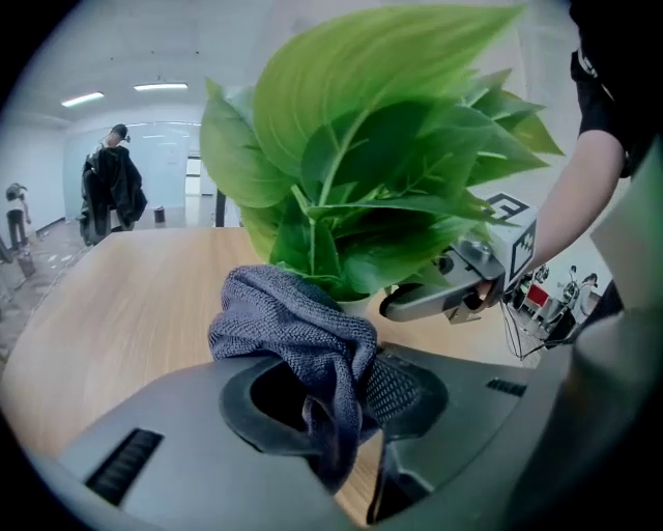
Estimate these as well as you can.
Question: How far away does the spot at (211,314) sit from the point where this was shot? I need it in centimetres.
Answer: I'd say 18.8 centimetres.

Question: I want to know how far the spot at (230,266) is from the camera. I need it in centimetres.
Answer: 30.3 centimetres or so.

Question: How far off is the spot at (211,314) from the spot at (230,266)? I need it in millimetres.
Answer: My estimate is 142 millimetres.

